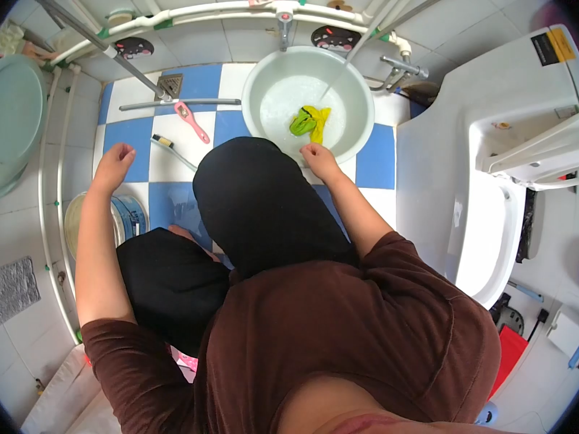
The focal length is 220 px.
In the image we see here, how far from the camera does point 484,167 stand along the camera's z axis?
34.3 centimetres

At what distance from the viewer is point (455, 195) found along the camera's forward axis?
45.4 cm

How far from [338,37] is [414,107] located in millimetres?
458

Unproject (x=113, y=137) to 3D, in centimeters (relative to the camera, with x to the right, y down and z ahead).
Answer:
(-68.0, -30.8, 62.3)

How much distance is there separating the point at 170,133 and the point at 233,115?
0.233 metres

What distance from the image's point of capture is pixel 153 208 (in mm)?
692

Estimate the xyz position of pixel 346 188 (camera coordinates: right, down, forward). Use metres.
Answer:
(0.116, -0.058, 0.444)

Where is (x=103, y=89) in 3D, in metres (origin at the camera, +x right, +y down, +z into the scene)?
(-0.769, -0.528, 0.563)

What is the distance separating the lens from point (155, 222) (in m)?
0.699

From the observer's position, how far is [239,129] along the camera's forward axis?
0.682 metres

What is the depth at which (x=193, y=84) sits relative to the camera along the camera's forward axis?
646mm

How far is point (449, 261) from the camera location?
47.5 centimetres

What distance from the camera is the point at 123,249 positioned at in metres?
0.316

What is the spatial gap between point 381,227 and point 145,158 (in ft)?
2.531

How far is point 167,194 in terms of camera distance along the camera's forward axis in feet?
2.311

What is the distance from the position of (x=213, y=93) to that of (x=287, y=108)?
27.0 centimetres

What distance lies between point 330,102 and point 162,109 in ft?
1.976

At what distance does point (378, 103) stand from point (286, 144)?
395 millimetres
